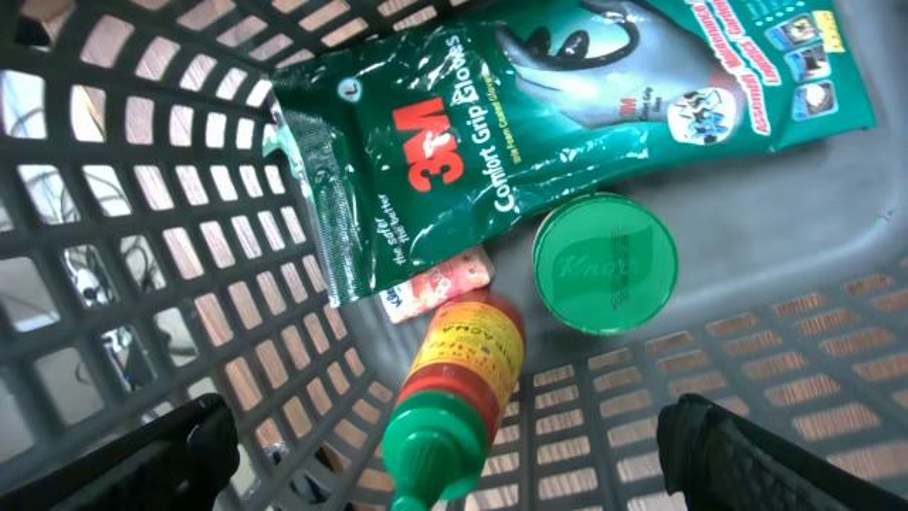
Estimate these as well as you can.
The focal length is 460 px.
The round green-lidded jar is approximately 0.065 m in width.
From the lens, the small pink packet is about 0.294 m away.
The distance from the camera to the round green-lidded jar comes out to 0.215 m.
